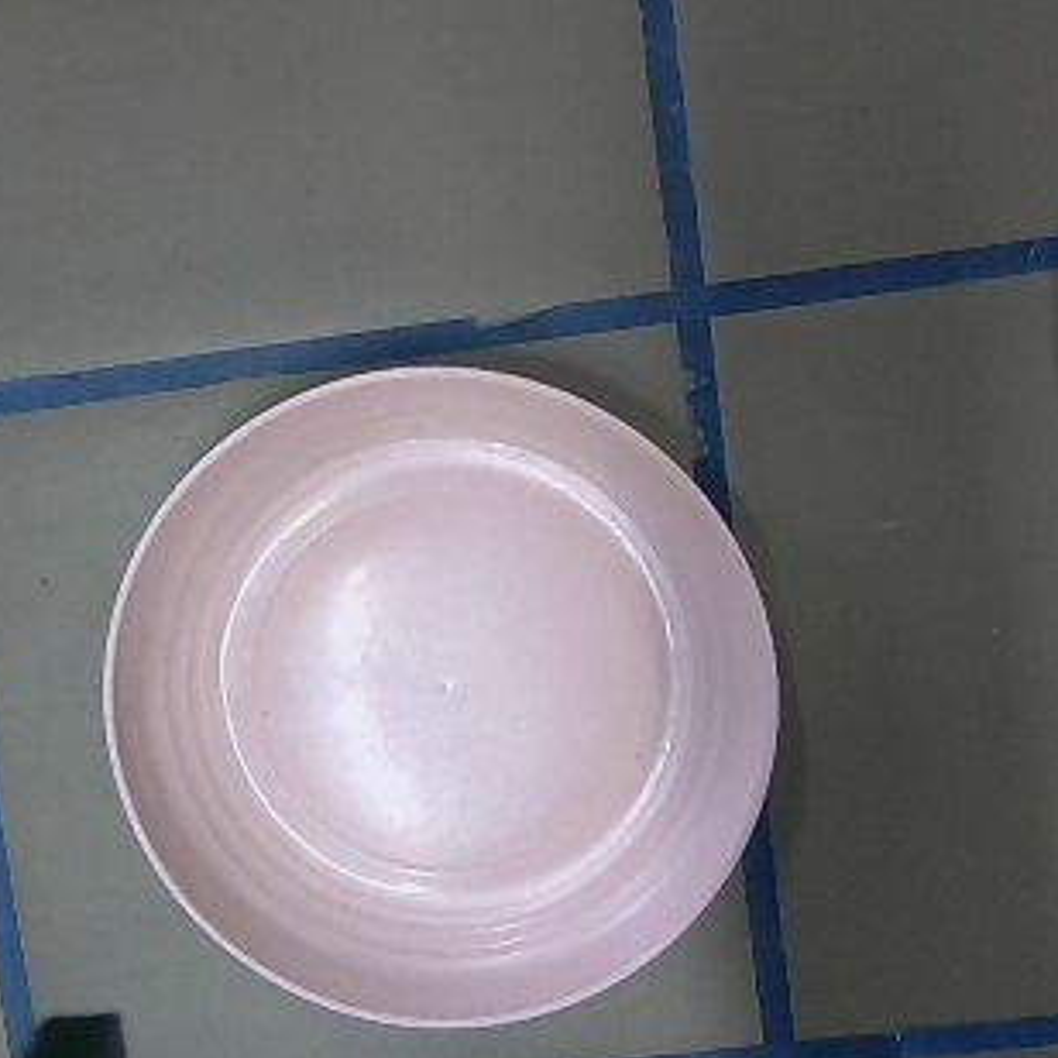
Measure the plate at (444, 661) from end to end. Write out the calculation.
True span ≈ 20.3 cm
Endpoints: (108, 697), (774, 697)
Span in pixels = 774 − 108 = 666 px
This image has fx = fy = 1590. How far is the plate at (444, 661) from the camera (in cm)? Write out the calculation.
Depth = focal length × true span ÷ span in pixels = 1590 × 20.3 ÷ 666 = 48.5 cm
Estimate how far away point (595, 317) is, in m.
0.484
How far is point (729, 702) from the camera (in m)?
0.484
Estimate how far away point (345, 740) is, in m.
0.502
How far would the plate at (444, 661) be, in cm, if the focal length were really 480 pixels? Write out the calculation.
Depth = focal length × true span ÷ span in pixels = 480 × 20.3 ÷ 666 = 14.6 cm
